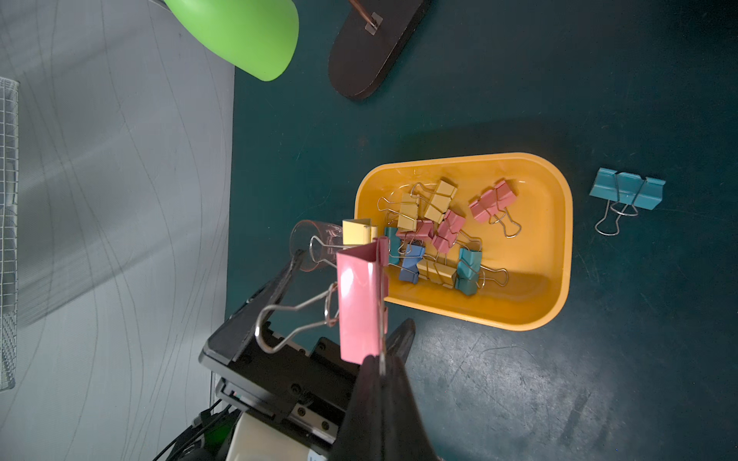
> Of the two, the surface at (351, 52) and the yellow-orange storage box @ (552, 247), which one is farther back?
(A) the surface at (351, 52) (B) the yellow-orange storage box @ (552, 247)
(A)
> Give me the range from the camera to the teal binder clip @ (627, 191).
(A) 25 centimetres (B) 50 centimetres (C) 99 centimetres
(A)
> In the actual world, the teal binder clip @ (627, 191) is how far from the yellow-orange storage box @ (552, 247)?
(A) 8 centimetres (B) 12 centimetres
(A)
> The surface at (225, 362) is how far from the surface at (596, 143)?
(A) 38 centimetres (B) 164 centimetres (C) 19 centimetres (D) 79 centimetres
(A)
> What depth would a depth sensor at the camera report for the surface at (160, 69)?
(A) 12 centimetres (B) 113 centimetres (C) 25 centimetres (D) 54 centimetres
(D)
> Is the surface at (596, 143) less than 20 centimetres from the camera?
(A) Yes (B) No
(B)
